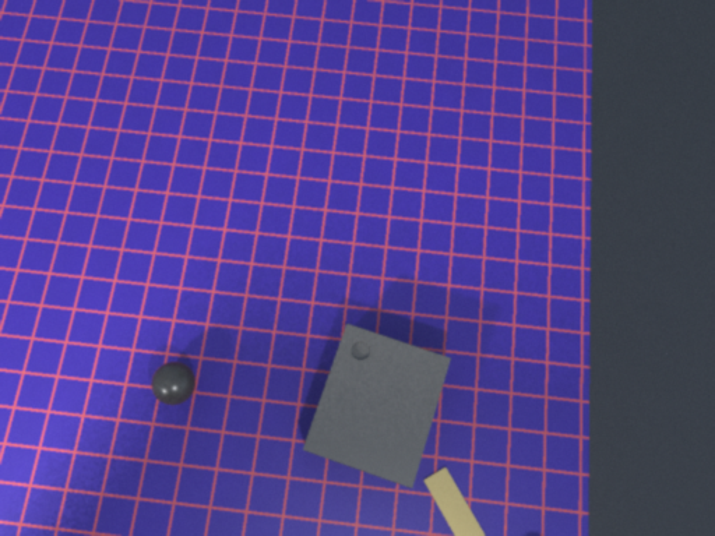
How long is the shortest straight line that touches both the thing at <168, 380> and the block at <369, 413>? 16.4 cm.
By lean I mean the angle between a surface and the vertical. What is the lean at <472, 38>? 90 degrees.
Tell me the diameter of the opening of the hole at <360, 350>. 2.4 cm.
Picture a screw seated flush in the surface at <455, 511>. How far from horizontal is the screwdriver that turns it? 90 degrees.
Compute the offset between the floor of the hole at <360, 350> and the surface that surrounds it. 0.6 cm.
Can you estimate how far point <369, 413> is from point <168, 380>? 26.0 cm.
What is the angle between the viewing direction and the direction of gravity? 17 degrees.
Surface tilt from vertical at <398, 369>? 90 degrees.
